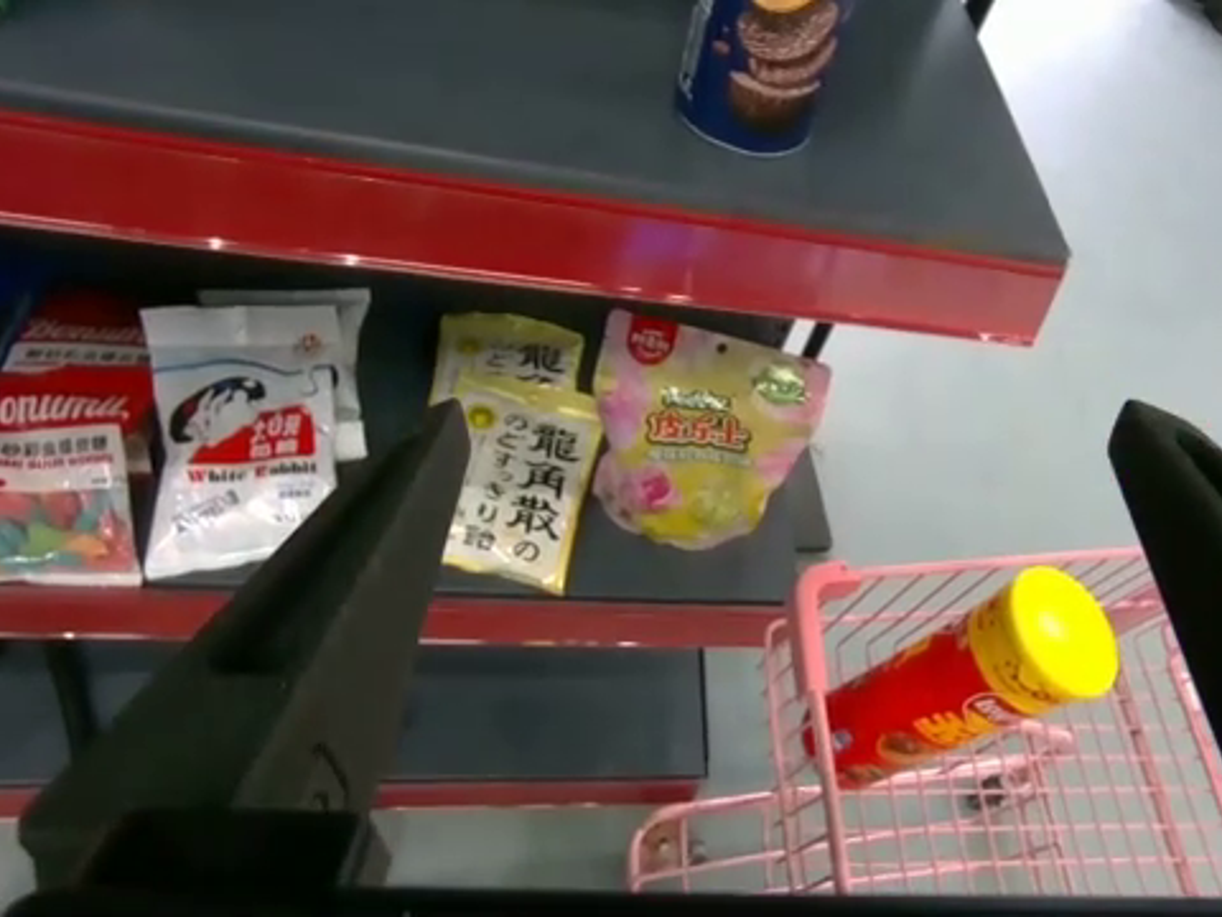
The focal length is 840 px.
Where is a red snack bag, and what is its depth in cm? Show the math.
Position in the image: (42, 531)
Opposite edges: (37, 581), (41, 375)
Size in pixels = sqrt((41 - 37)^2 + (581 - 375)^2) = 206 px
Actual size: about 16.0 cm
Depth = focal length * actual size / size in pixels = 840 * 16.0 / 206 = 65.2 cm
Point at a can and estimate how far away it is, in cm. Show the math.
Position in the image: (1019, 661)
Opposite edges: (945, 627), (986, 734)
Size in pixels = sqrt((986 - 945)^2 + (734 - 627)^2) = 115 px
Actual size: about 6.1 cm
Depth = focal length * actual size / size in pixels = 840 * 6.1 / 115 = 44.6 cm
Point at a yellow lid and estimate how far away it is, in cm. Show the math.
Position in the image: (1060, 620)
Opposite edges: (1035, 568), (1090, 697)
Size in pixels = sqrt((1090 - 1035)^2 + (697 - 568)^2) = 140 px
Actual size: about 6.7 cm
Depth = focal length * actual size / size in pixels = 840 * 6.7 / 140 = 40.2 cm
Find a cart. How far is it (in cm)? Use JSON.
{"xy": [1042, 836], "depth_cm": 114.5}
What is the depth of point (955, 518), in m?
1.538
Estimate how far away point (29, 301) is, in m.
0.704
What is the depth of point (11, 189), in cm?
30.7
